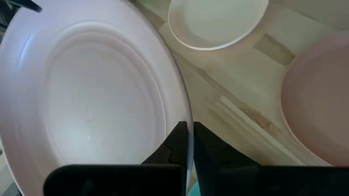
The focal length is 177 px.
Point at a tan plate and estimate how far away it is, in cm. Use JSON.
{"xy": [319, 103], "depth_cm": 24.3}
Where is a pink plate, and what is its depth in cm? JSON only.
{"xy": [92, 103], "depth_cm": 15.0}
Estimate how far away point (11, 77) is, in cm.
16.1
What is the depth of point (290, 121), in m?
0.254
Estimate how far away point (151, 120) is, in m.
0.131
